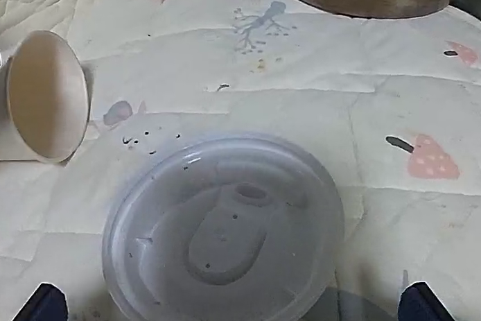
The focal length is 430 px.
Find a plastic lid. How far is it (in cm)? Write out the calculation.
Location: (221, 244)
Opposite edges: (114, 298), (335, 188)
Size in pixels = sqrt((335 - 114)^2 + (298 - 188)^2) = 247 px
True size ≈ 10.0 cm
Depth = focal length * true size / size in pixels = 430 * 10.0 / 247 = 17.4 cm
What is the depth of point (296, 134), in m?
0.208
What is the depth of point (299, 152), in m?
0.188
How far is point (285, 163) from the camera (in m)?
0.186
